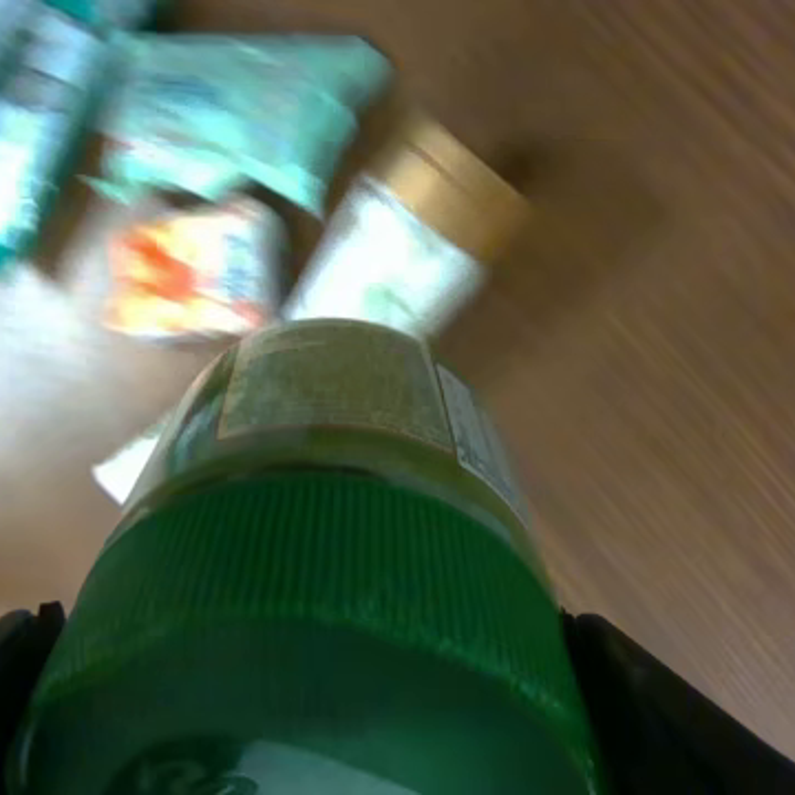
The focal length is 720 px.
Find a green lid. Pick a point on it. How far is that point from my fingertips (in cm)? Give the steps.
Where the fingertips would meet: pixel (290, 658), depth ≈ 9.5 cm
Green lid: pixel (314, 619), depth ≈ 6.6 cm
Forward = object depth − fingertip depth = 6.6 − 9.5 = -2.9 cm
Right of the fingertips ≈ 0.2 cm
Down from the fingertips ≈ -1.4 cm
Distance = √(forward² + right² + down²) = √((-2.9)² + 0.2² + (-1.4)²) = 3.2 cm
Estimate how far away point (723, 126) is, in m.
0.237
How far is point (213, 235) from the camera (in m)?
0.299
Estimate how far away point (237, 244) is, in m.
0.291
